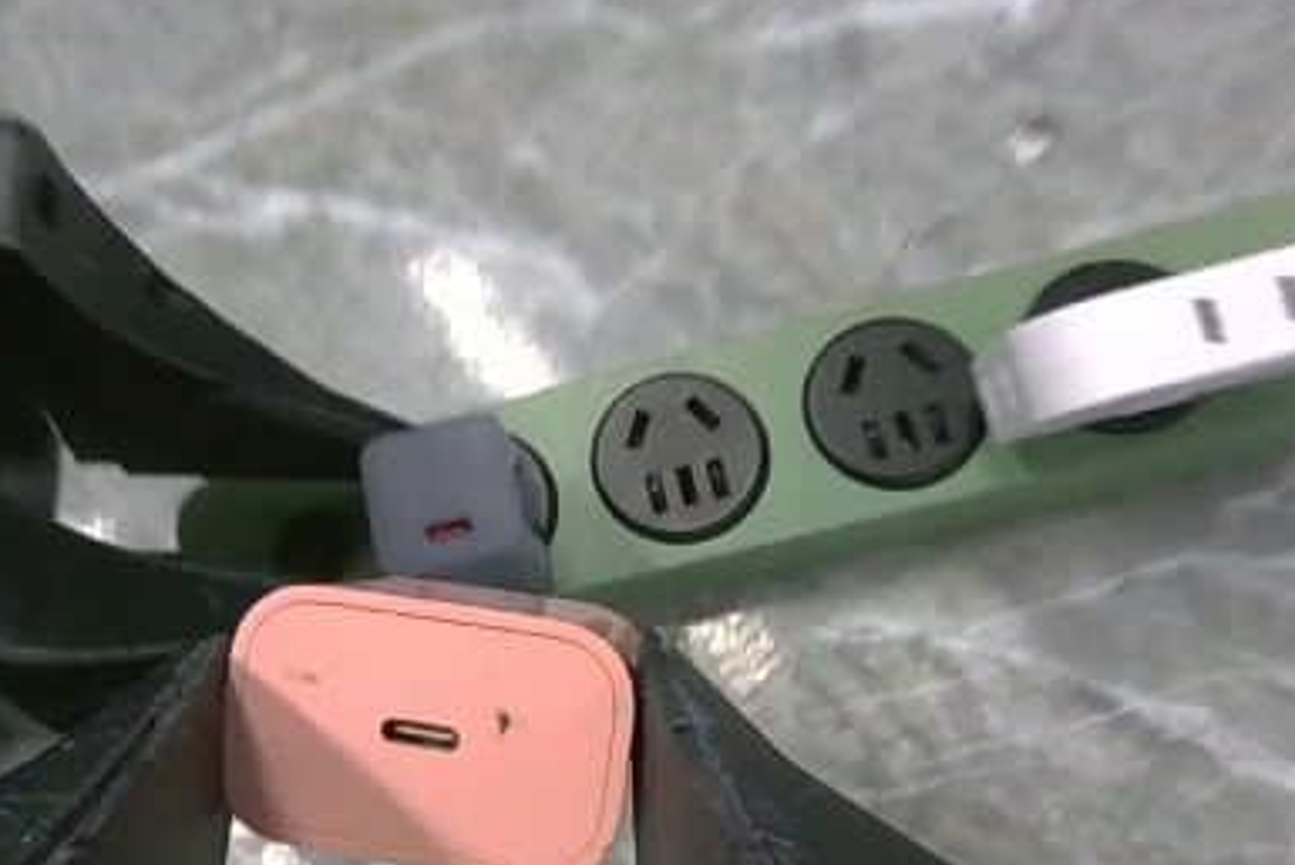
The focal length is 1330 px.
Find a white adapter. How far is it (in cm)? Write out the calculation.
Pixel: (1165, 341)
Opposite edges: (1195, 272), (1226, 385)
Size in pixels = √((1226 − 1195)² + (385 − 272)²) = 117 px
Physical size ≈ 1.9 cm
Depth = focal length × physical size ÷ size in pixels = 1330 × 1.9 ÷ 117 = 21.6 cm
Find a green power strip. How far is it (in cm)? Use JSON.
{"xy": [775, 509], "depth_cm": 27.0}
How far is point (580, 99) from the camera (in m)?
0.338
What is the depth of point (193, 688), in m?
0.127
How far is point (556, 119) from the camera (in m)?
0.338
